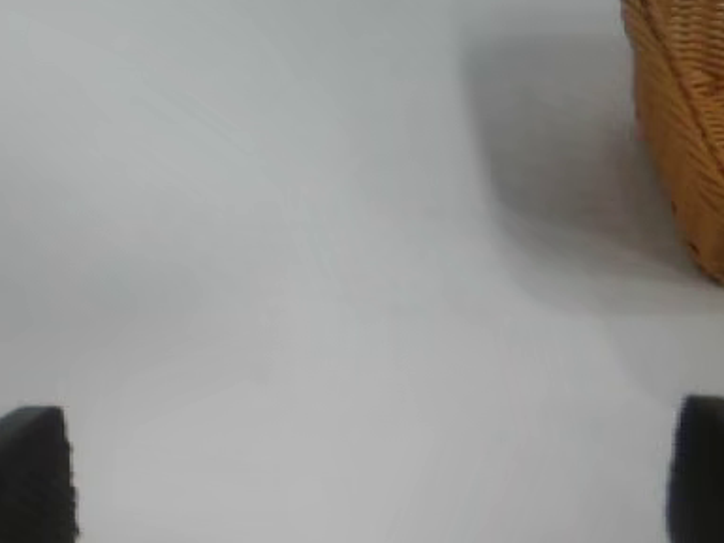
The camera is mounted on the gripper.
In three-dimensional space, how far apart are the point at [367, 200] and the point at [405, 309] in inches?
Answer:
2.8 in.
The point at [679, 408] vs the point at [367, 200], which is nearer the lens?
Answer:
The point at [679, 408].
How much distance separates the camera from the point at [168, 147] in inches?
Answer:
19.6 in.
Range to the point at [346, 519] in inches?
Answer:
14.4 in.
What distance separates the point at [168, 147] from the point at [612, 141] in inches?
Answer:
9.2 in.
